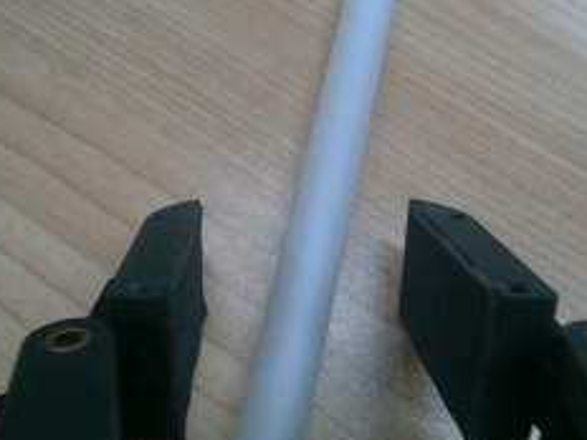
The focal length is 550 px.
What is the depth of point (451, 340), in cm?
7.7
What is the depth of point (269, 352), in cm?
10.2
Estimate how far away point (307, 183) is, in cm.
11.5
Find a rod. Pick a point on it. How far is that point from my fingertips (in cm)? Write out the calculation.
Where the fingertips would meet: pixel (300, 246), depth ≈ 11.2 cm
Rod: pixel (279, 398), depth ≈ 9.9 cm
Ahead = object depth - fingertip depth = 9.9 - 11.2 = -1.3 cm
Right of the fingertips ≈ -0.5 cm
Down from the fingertips ≈ 2.6 cm
Total distance = √(ahead² + right² + down²) = √((-1.3)² + (-0.5)² + 2.6²) = 2.9 cm
